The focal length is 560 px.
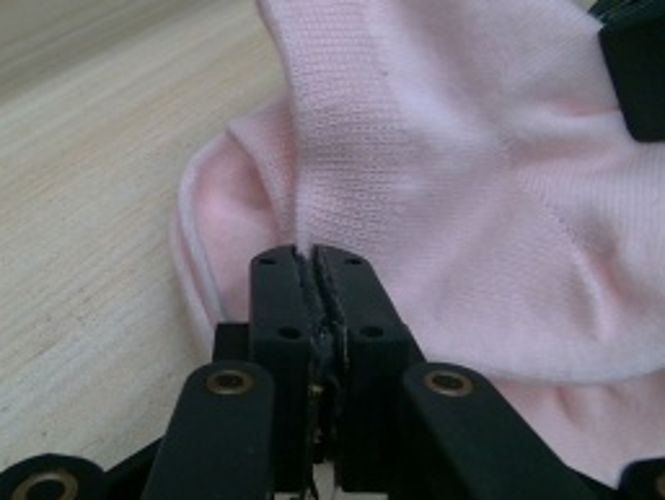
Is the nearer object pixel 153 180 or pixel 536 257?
pixel 536 257

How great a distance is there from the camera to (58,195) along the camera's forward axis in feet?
0.417

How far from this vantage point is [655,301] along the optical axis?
0.339 feet

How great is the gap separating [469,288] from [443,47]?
4.3 centimetres

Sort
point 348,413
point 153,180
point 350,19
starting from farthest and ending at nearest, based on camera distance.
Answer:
point 153,180
point 350,19
point 348,413

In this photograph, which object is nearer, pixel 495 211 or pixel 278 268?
pixel 278 268

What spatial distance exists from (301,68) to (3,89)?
9.5cm

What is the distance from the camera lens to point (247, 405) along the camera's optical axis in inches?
2.39

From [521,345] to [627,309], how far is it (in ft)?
0.061

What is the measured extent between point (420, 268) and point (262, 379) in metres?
0.052

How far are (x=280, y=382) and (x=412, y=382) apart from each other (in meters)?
0.016

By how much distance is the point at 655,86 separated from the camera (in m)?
0.096

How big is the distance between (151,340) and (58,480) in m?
0.060

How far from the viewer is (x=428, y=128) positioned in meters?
0.100

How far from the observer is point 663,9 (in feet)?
0.319

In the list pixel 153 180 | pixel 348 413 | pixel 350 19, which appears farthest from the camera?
pixel 153 180

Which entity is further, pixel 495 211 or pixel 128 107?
pixel 128 107

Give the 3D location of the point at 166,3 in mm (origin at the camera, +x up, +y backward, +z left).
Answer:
(77, -173, 52)

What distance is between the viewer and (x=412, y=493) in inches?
2.68

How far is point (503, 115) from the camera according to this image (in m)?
0.103

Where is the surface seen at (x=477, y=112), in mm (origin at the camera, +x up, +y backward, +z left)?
(24, -104, -25)

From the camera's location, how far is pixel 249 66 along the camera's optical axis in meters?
0.165

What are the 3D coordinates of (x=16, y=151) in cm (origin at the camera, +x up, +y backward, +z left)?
(2.5, -13.2, 7.9)
